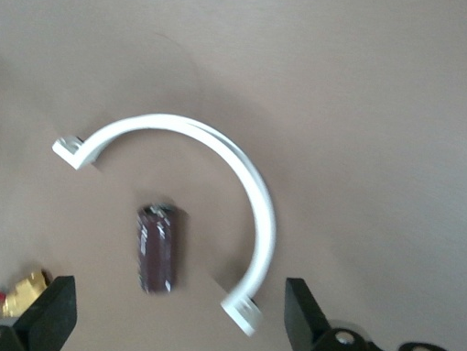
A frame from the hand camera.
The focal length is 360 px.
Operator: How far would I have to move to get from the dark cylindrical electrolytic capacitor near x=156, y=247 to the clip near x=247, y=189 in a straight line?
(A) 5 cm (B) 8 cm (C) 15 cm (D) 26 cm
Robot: (B) 8 cm
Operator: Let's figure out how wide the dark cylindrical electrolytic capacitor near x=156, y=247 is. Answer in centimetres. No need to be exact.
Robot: 3 cm
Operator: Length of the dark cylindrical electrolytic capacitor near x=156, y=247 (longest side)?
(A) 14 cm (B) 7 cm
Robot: (B) 7 cm
